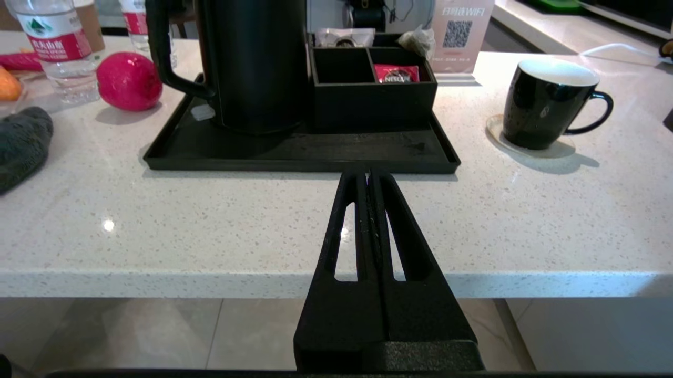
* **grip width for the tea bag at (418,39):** 5 cm.
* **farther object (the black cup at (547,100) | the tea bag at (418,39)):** The tea bag.
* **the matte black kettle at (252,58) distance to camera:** 39 cm.
